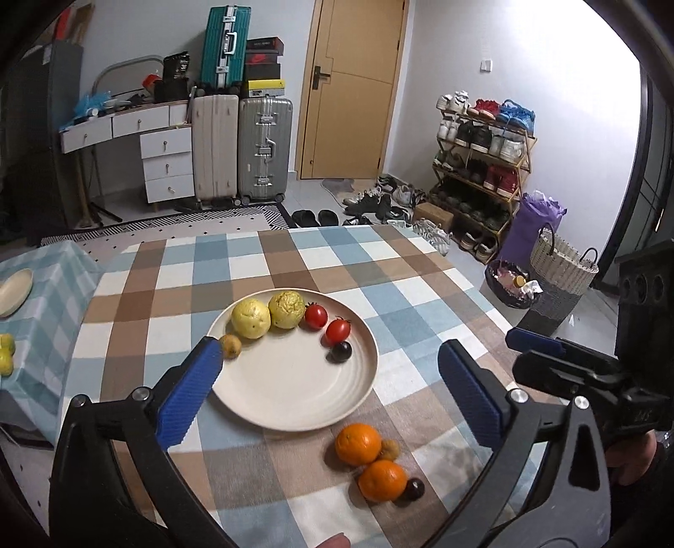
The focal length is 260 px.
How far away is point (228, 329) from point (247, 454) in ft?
0.52

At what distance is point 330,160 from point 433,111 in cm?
110.0

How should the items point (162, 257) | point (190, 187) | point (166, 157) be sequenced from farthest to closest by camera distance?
point (190, 187) > point (166, 157) > point (162, 257)

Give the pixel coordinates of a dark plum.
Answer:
(415, 488)

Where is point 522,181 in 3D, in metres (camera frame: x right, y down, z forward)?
(1.226, -0.520, 1.248)

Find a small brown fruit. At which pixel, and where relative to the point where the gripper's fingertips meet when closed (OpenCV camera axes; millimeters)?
(230,346), offset (-110, 57, 134)

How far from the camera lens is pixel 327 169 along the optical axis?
2417mm

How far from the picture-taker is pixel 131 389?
20.7 centimetres

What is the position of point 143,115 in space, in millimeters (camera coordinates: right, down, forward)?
(-1134, -902, 1077)

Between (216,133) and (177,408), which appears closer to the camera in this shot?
(177,408)

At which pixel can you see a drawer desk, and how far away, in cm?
[164,156], 129.5 cm

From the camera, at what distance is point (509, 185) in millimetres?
1227

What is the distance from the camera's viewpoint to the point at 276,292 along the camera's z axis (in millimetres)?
351

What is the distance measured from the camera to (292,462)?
0.19 meters

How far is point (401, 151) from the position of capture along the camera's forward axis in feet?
7.90

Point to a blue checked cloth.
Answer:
(46,295)

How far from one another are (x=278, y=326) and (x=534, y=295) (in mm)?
946

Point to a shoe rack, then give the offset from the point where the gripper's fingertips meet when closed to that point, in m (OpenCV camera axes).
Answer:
(484, 168), offset (1.017, -0.662, 1.271)

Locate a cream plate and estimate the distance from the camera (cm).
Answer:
(295, 392), 25.6 cm

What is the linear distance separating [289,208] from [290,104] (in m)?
0.73

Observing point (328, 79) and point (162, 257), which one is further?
point (328, 79)

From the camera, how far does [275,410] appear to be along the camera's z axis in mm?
232

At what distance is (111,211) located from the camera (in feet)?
4.73
